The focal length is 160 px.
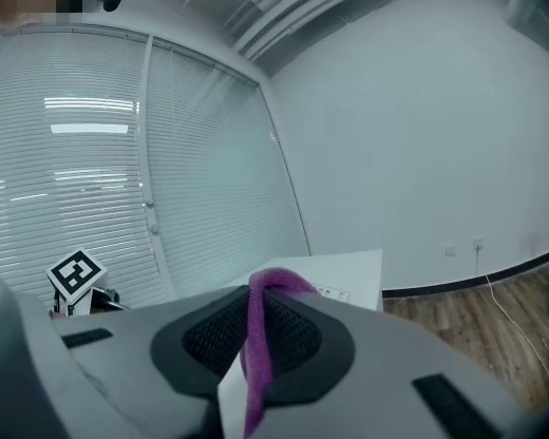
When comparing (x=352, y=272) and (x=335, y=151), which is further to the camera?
(x=335, y=151)

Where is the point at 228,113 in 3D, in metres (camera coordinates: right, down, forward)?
(-0.318, -0.761, 0.967)

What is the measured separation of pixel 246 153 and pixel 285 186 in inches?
17.93

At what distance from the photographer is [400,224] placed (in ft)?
3.70

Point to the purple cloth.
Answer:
[259,349]

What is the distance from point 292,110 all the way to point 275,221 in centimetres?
117.4

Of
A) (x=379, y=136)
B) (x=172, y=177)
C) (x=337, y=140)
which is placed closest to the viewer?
(x=172, y=177)

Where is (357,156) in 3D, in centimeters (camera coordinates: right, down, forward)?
(69.3, -50.2, 119.7)

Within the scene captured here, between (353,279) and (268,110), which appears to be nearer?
(353,279)

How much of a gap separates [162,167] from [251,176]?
0.57 m

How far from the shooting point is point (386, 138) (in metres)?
1.05

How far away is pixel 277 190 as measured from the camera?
123.8 cm

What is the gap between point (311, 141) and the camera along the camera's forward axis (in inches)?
53.48

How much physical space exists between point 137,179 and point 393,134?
1.67 metres

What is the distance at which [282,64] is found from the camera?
1397mm

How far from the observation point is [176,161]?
641mm

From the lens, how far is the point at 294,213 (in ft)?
4.48

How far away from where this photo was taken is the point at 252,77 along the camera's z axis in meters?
1.28
